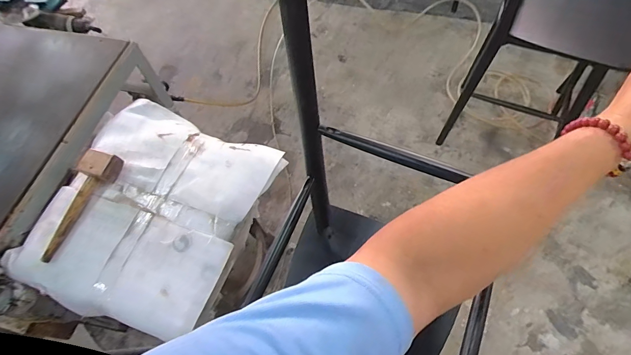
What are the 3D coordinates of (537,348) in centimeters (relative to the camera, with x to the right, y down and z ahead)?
(77.7, 59.7, 127.5)

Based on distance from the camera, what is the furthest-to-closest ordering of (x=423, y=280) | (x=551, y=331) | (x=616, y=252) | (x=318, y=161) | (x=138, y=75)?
(x=616, y=252)
(x=551, y=331)
(x=138, y=75)
(x=318, y=161)
(x=423, y=280)

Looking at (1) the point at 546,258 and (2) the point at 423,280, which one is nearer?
(2) the point at 423,280

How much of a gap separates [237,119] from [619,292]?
5.654ft

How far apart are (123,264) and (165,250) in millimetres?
89

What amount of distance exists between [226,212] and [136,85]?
593mm

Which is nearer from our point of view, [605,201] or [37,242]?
[37,242]

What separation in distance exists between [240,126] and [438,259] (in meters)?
1.601

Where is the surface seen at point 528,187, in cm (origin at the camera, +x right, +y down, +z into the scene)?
(17.4, 0.8, 29.8)

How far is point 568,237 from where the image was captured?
1.455 m

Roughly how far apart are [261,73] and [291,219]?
1.435 meters

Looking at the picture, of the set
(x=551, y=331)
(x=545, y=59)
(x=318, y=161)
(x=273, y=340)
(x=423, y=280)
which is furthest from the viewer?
(x=545, y=59)

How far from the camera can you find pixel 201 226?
809 mm

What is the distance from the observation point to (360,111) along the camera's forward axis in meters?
1.881

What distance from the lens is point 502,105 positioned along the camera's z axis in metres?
1.792

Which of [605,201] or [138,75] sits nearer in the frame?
[138,75]

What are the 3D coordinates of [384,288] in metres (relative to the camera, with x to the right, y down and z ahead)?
(0.049, 0.079, 0.260)

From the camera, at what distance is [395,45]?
79.86 inches

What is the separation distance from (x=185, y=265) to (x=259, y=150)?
1.148 ft

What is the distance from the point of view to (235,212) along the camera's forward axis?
33.27 inches

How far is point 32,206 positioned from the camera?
2.706ft

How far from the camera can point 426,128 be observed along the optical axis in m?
1.785

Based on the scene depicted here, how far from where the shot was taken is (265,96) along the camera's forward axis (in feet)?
6.107
